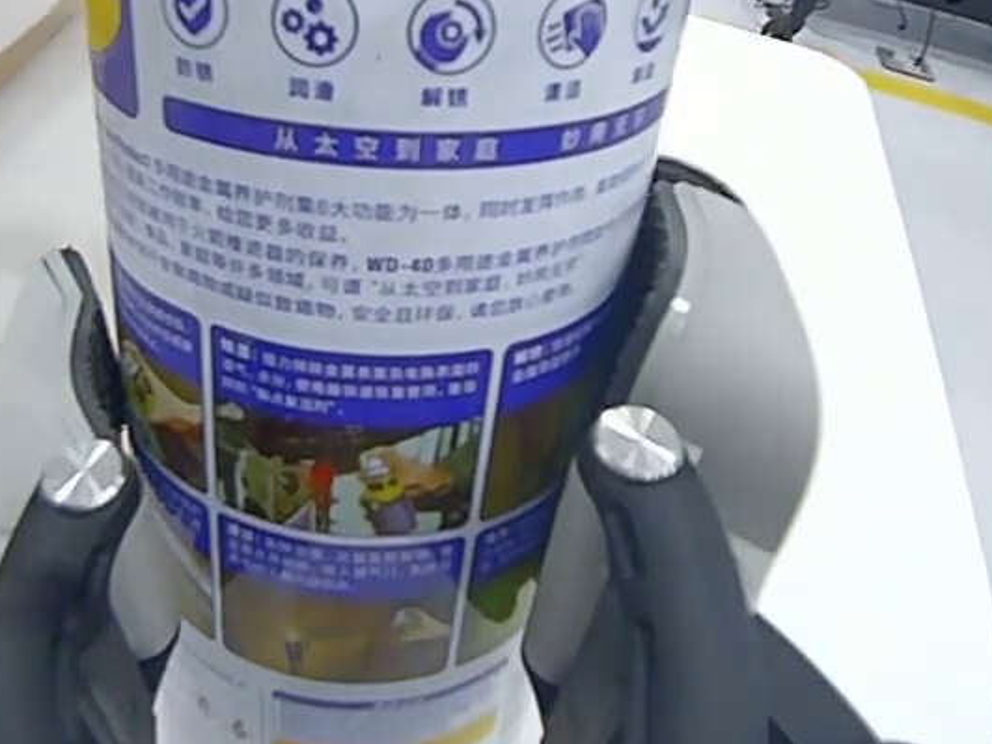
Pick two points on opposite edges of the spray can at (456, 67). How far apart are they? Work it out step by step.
True span ≈ 5.4 cm
Edge pixels: (92, 50), (670, 77)
Apparent span = √((670 - 92)² + (77 - 50)²) = 579 px
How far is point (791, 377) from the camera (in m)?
0.09
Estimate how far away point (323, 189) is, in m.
0.07
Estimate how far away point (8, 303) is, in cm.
28.8
